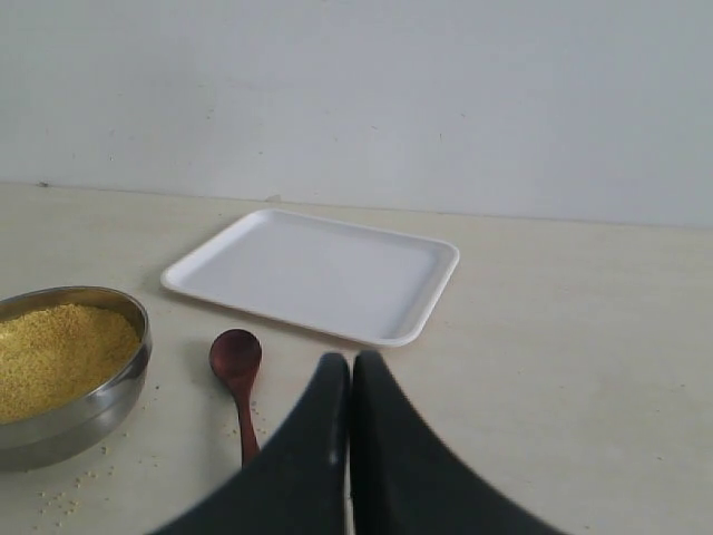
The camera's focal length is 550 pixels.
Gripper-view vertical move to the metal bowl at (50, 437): Down.
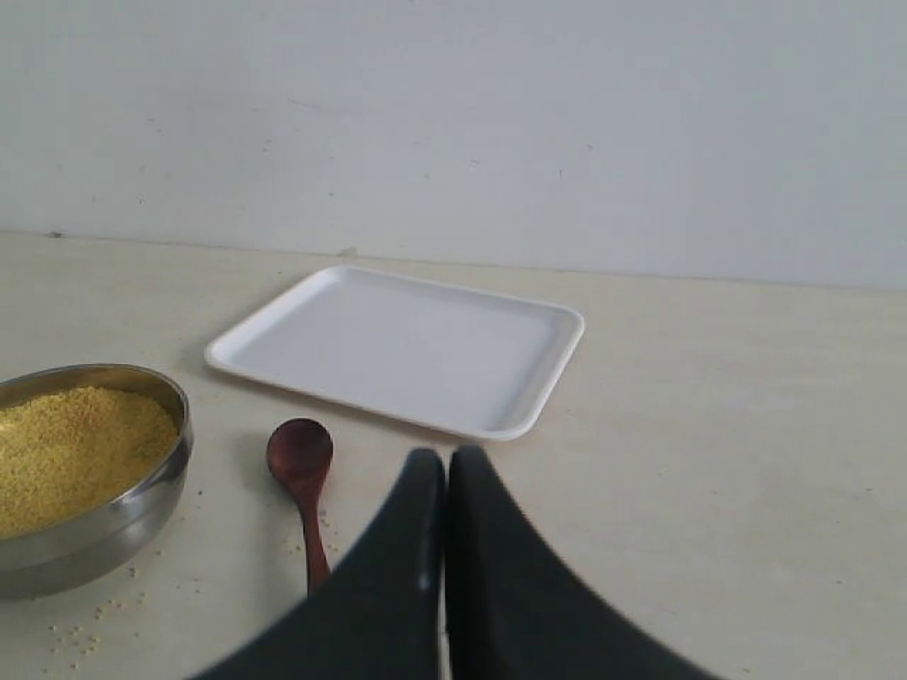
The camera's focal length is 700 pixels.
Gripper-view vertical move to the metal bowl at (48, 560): Down.
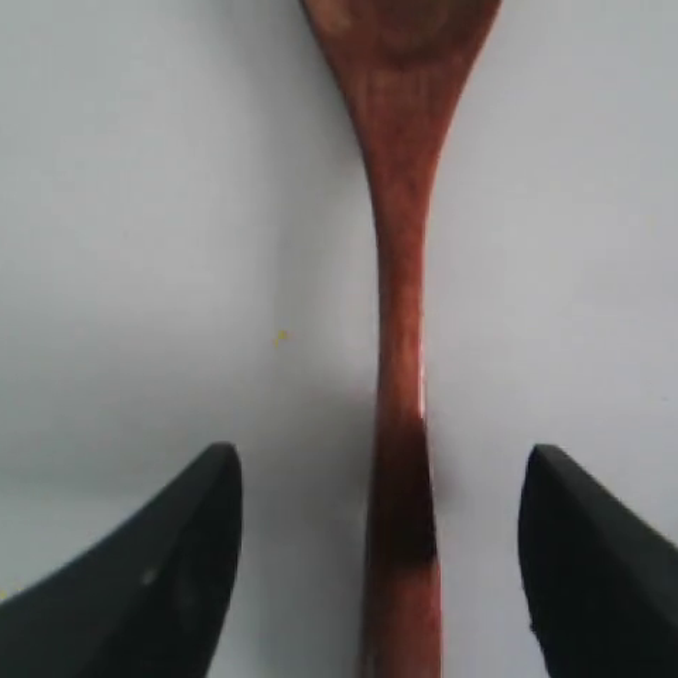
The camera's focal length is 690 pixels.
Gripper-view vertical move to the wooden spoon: Up.
